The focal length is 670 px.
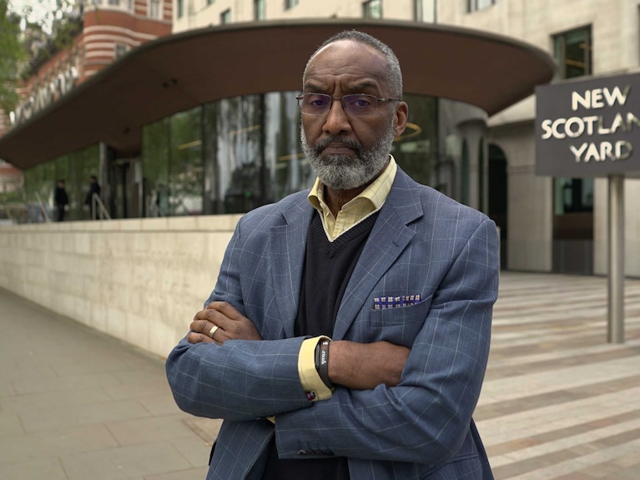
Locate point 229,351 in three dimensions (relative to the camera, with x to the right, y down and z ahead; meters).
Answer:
(-0.22, 0.28, 1.67)

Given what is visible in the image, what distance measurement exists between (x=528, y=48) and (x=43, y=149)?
20.9 metres

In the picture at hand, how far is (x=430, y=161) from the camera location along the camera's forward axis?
1696 cm

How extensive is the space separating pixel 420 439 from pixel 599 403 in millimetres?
5093

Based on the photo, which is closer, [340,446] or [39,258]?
[340,446]

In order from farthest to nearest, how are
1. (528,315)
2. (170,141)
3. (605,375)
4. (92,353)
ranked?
(170,141) → (528,315) → (92,353) → (605,375)

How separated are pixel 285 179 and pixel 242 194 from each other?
1.19 m

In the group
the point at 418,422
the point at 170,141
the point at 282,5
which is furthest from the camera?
the point at 282,5

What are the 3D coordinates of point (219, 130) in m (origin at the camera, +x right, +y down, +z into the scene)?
(-2.48, -2.69, 16.63)

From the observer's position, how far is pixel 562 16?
2203 centimetres

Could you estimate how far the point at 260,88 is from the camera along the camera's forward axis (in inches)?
626

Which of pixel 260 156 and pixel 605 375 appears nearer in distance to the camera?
pixel 605 375

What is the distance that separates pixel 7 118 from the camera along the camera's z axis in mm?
36538

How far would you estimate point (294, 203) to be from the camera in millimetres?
1900

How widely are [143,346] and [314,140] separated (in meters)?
7.53

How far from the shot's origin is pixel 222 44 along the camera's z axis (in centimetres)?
1485

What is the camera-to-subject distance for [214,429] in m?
5.21

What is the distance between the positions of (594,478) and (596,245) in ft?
61.9

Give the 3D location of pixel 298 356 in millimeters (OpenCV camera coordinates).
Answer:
(-51, 272, 1580)

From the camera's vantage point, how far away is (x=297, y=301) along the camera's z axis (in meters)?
1.70

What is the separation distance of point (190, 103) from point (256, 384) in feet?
54.0

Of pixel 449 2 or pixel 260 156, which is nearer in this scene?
pixel 260 156

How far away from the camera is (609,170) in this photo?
8.87 m
